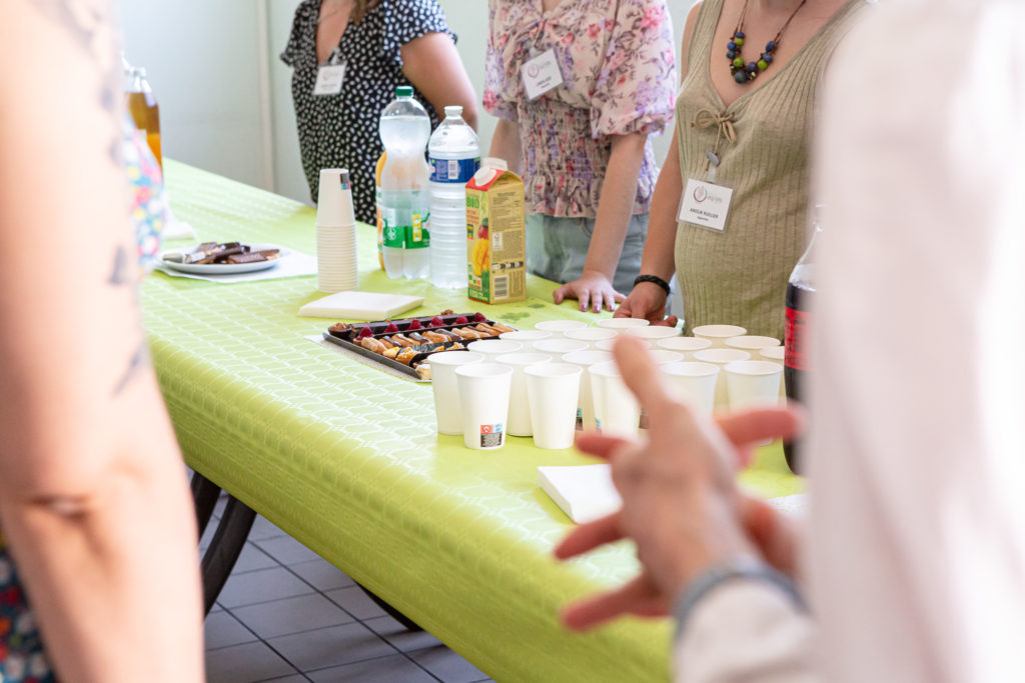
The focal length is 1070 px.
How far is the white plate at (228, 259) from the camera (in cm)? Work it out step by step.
Opposite edges: (161, 263), (281, 254)
Real size ≈ 25.5 cm
Apparent size = √((281 - 161)² + (263 - 254)²) = 120 px
Distance = focal length × real size / apparent size = 1070 × 25.5 / 120 = 227.4 cm
